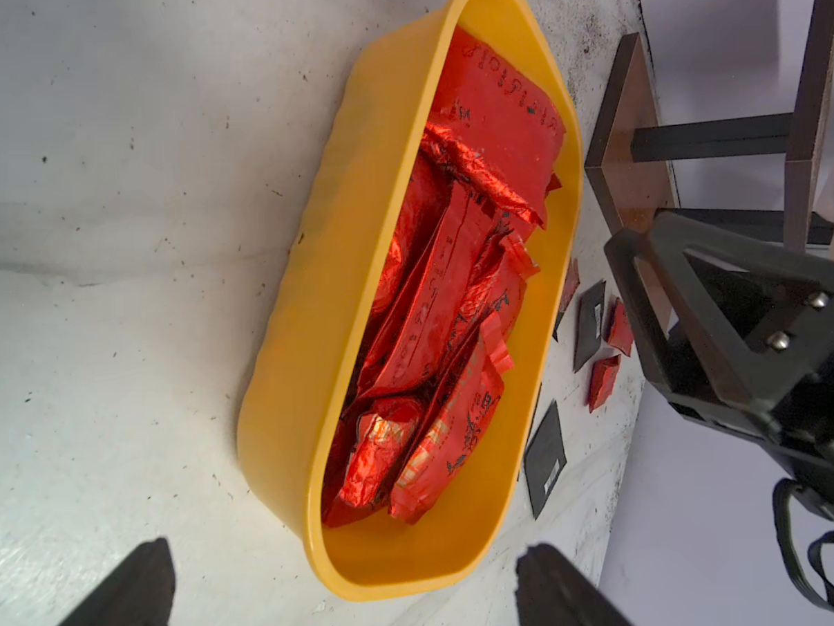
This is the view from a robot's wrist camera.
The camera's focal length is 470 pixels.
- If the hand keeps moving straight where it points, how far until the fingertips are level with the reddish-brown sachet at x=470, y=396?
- 0.136 m
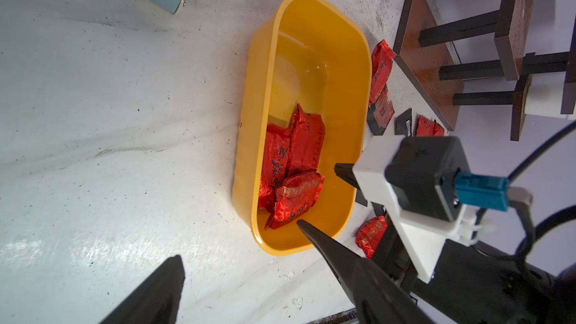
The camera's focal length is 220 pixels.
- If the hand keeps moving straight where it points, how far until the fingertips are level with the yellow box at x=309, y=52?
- 0.254 m
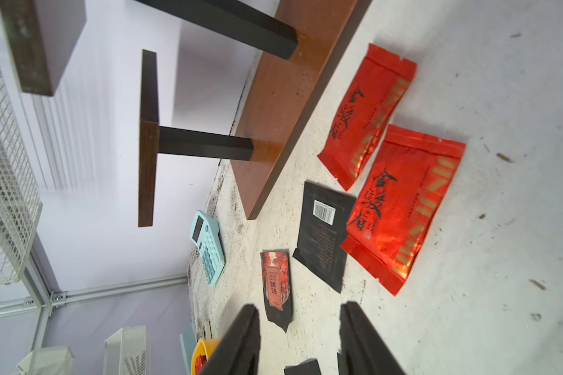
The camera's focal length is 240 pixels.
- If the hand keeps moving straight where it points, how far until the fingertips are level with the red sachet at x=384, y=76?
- 0.135 m
